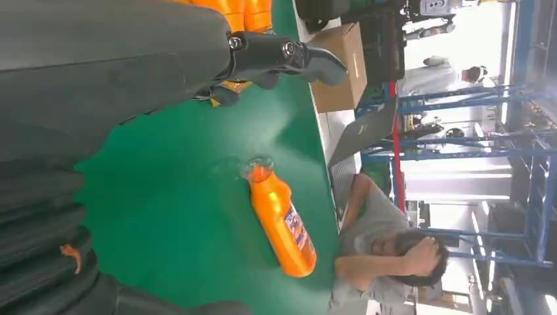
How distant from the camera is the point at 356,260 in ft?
2.93

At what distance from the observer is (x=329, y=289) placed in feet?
2.87

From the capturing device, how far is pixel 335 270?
91.3 centimetres

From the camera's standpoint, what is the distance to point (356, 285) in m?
0.89

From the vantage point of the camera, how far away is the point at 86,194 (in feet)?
0.92

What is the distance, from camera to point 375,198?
1104 millimetres

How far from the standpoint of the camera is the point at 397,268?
835mm
